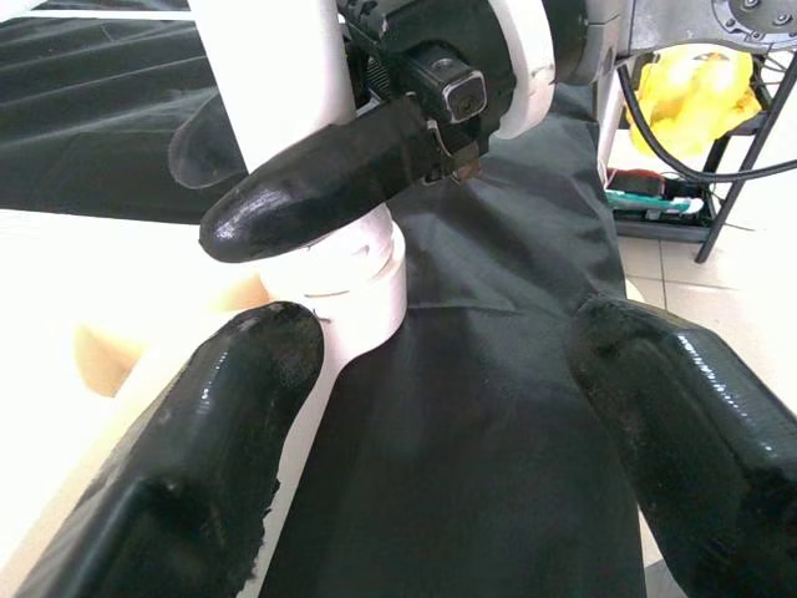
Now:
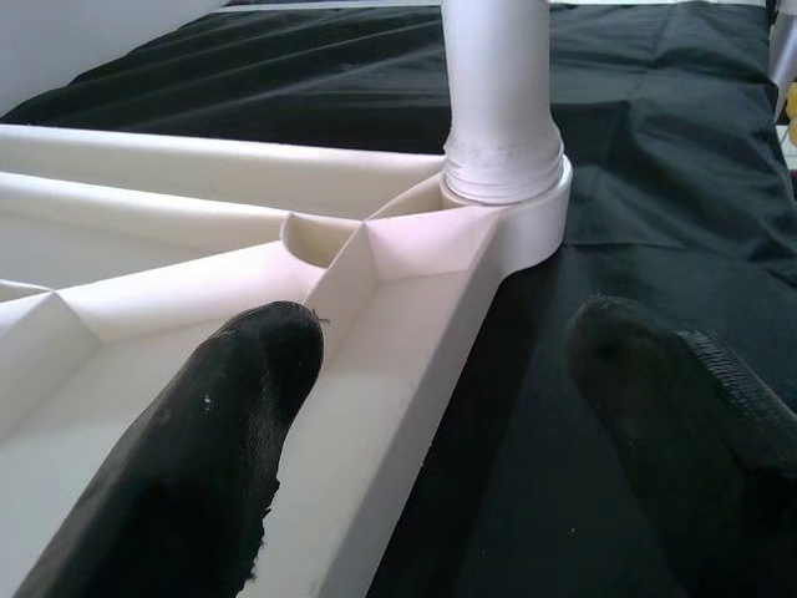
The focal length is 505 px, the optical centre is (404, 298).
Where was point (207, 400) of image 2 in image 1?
on the gripper
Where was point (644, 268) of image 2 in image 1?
[476, 333]
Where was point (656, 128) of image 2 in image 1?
[488, 170]
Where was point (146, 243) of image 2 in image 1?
out of view
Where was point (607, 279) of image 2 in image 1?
[438, 350]
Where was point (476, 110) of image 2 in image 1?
hidden
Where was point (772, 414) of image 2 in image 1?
on the gripper
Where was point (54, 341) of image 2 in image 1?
out of view
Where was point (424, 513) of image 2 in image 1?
out of view
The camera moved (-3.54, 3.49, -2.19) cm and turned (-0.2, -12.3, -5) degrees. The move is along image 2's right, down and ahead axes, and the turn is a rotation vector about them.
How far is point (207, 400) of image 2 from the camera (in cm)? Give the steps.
Match in image 1: it moves with the camera, so can't triangulate
Estimated depth ≈ 6.5 cm
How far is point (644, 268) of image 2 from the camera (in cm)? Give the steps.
Match in image 1: (476, 333)
Lens distortion: small
With the camera's turn undone = (476, 333) rotated by (0.2, 12.3, 5) degrees = (588, 345)
Parallax in y = 345 - 268 = 77 px
Pixels from centre = 345 - 298 = 47 px
Depth = (focal length × move down - pixels from centre × move ahead) / parallax = (505 × 3.49 - 47 × (-2.19)) / 77 = (1762.45 - (-102.93)) / 77 = 1865.38 / 77 = 24.2 cm
